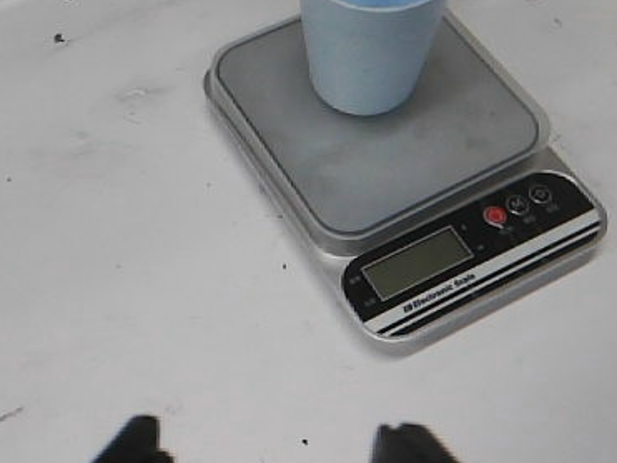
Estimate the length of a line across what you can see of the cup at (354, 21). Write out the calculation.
Real size: about 6.3 cm
Edge pixels: (303, 21), (439, 21)
Size in the image = 439 - 303 = 136 px
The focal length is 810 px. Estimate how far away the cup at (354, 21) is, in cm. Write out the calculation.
Distance from the camera = focal length * real size / size in the image = 810 * 6.3 / 136 = 37.5 cm
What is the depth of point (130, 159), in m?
0.47
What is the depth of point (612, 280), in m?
0.43
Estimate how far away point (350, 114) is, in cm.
43.0
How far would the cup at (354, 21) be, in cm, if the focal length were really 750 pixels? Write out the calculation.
Distance from the camera = focal length * real size / size in the image = 750 * 6.3 / 136 = 34.7 cm
